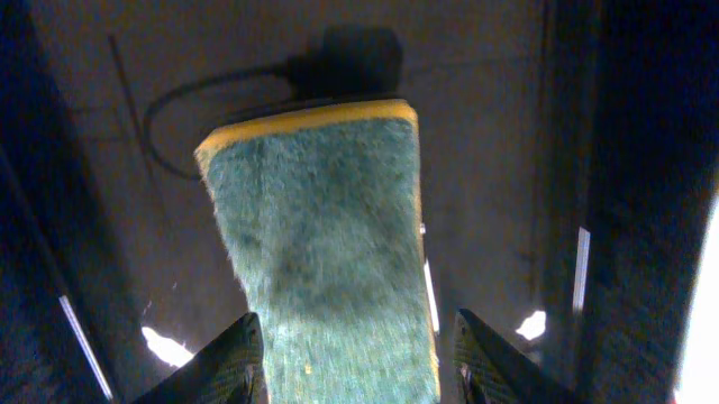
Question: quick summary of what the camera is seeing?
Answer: A green scouring sponge with a yellow edge lies on a dark, shiny surface, with two black ridged gripper fingers at the bottom of the frame.

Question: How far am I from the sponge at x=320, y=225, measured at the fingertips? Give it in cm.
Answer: 3

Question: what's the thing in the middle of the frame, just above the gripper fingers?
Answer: a green and yellow sponge

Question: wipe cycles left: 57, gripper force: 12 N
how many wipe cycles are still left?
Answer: 57 cycles

